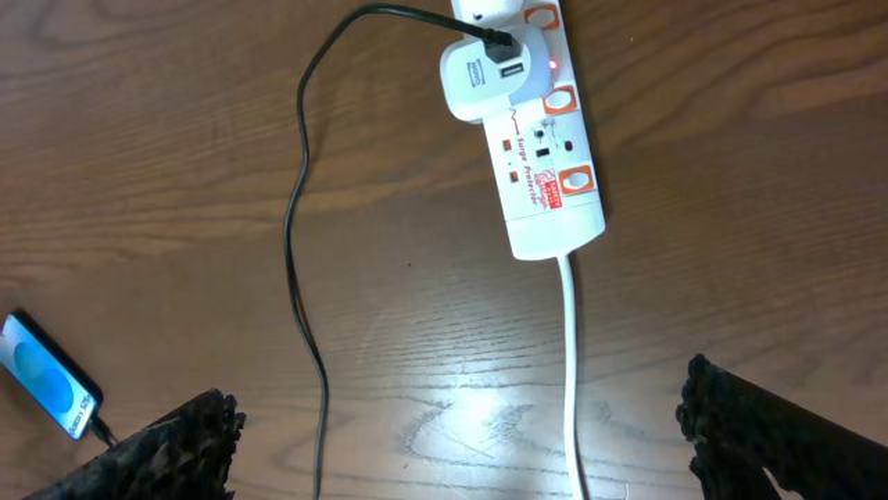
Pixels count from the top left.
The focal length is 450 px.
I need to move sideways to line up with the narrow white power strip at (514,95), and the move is 44 mm to the right.
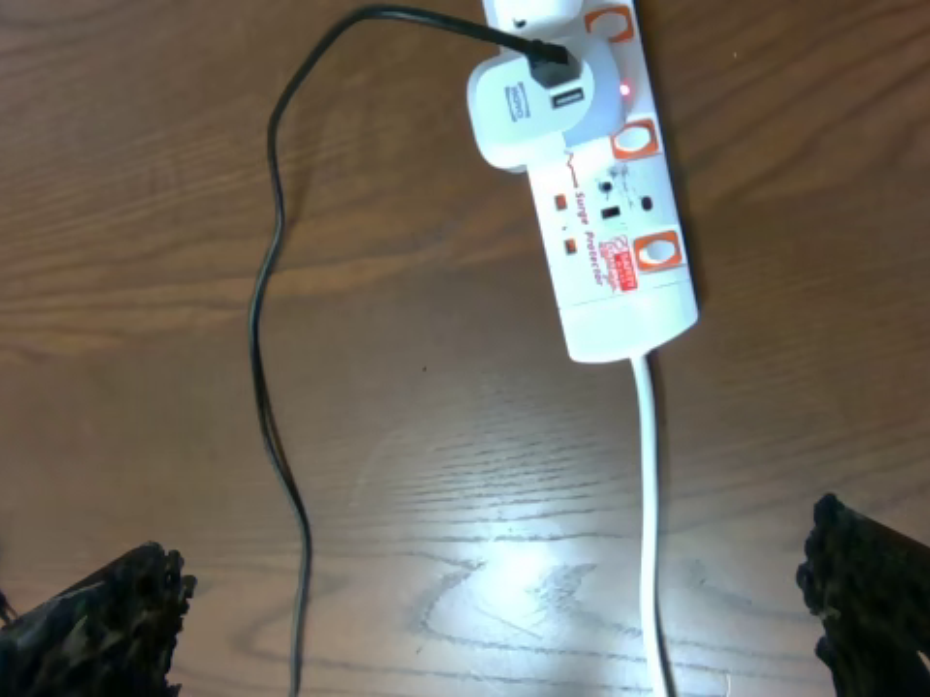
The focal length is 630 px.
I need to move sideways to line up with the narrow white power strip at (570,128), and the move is 43 mm to the right.
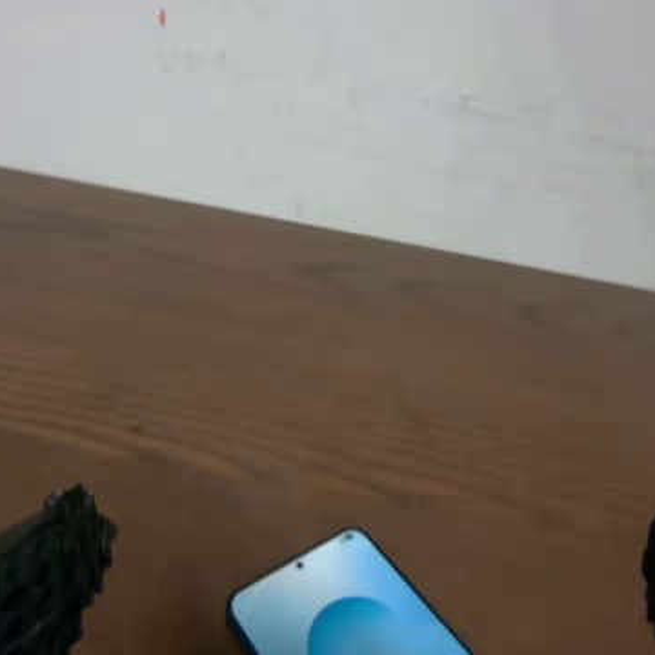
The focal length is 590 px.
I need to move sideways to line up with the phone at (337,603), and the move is 16 mm to the left.
